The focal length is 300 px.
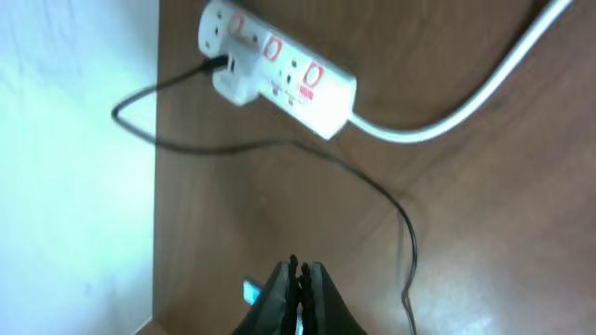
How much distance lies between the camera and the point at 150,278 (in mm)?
937

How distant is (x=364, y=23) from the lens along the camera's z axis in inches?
10.99

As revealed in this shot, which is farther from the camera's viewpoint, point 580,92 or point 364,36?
point 364,36

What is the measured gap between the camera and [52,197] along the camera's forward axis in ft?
1.536

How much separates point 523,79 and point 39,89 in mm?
502

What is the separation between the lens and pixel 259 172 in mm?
449

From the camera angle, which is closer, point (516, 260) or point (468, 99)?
point (468, 99)

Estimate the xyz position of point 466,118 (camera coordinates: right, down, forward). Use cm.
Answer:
(15.1, -4.3, 26.5)

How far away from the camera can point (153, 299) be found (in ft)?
3.411

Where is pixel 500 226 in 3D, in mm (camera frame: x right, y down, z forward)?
(196, 57, 287)

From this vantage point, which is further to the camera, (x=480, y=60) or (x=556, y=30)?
(x=480, y=60)

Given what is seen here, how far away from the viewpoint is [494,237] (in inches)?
11.61

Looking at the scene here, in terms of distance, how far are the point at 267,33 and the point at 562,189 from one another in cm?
30.3

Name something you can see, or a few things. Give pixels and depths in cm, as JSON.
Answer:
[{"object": "small black plug", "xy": [216, 64], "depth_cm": 30.6}]

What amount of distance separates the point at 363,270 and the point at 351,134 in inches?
7.69

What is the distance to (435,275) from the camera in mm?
351

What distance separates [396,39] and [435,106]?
70 mm

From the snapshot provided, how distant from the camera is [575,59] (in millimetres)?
211
